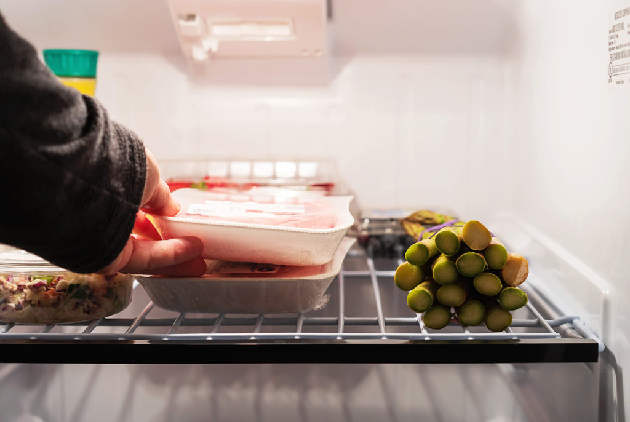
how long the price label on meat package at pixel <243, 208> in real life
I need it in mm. approx. 93 millimetres
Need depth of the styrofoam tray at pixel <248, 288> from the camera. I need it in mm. approx. 660 millimetres
